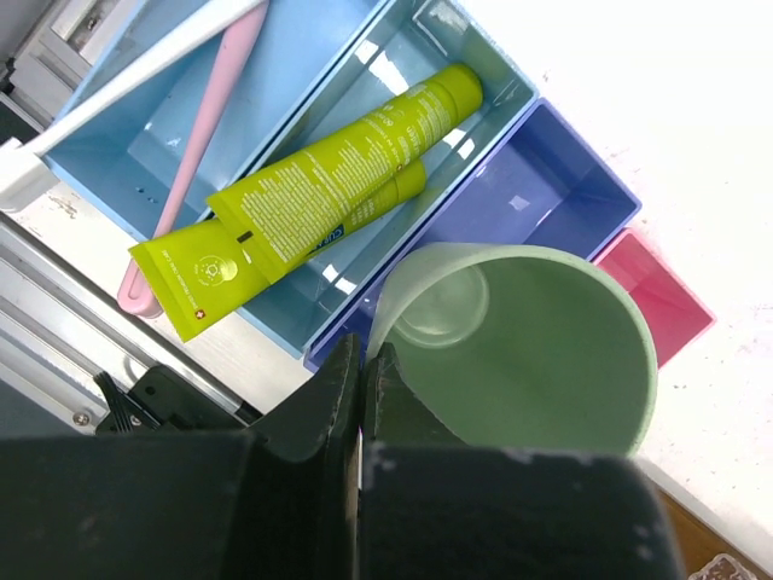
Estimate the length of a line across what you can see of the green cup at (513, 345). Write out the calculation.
Physical span ≈ 8.3 cm
Opposite edges: (369, 337), (655, 354)
Apparent span = sqrt((655 - 369)^2 + (354 - 337)^2) = 287 px
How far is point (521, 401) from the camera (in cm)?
18.4
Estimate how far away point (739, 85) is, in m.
0.280
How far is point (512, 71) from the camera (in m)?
0.202
